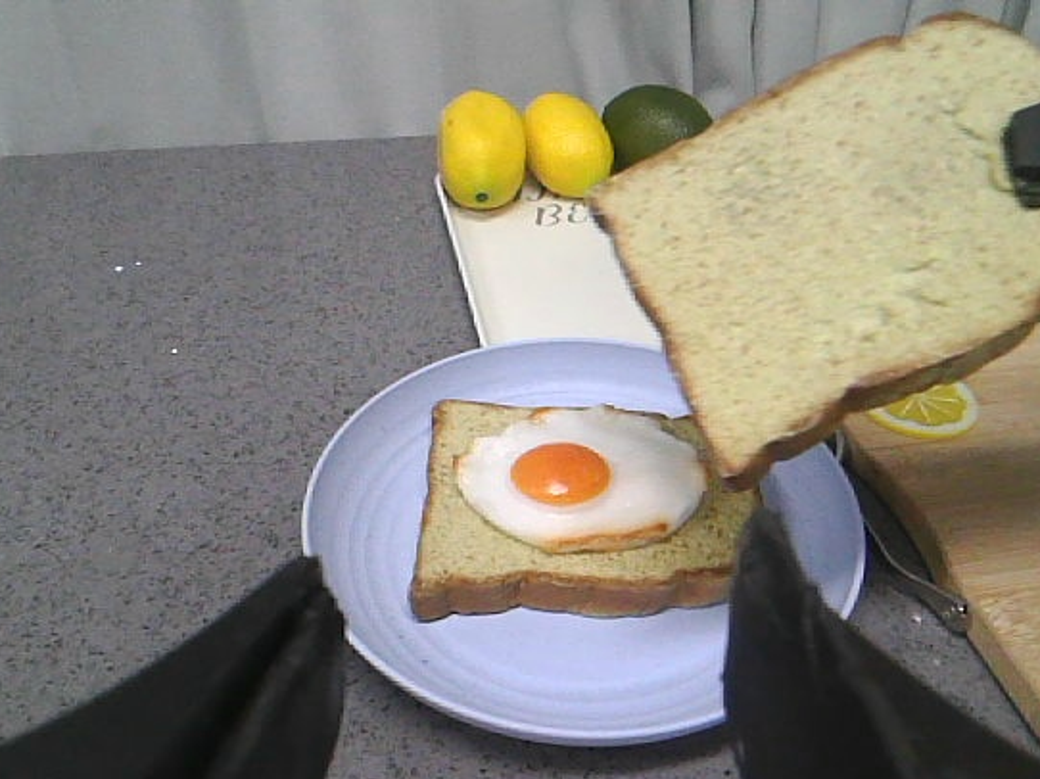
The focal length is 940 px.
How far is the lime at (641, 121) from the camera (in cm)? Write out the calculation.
Actual size: about 6.3 cm
Endpoints: (610, 136), (693, 96)
Apparent size = sqrt((693 - 610)^2 + (136 - 96)^2) = 92 px
Depth = focal length * actual size / apparent size = 940 * 6.3 / 92 = 64.4 cm
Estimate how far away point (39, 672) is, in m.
0.351
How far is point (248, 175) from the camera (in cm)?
68.7
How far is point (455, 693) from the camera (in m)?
0.331
